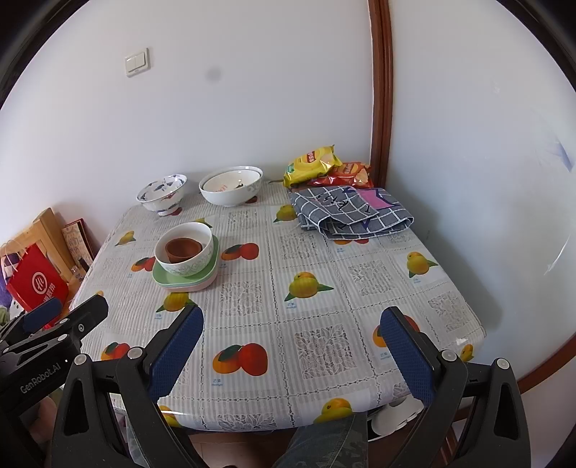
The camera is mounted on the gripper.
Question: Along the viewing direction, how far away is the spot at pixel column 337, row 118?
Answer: 673 mm

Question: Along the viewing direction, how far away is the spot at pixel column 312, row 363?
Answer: 283 mm

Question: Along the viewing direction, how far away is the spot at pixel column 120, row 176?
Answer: 624 mm

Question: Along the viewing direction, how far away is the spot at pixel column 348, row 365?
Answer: 276 mm

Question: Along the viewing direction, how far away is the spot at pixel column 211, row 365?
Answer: 280 mm

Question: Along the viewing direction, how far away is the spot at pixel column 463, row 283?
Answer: 456 mm

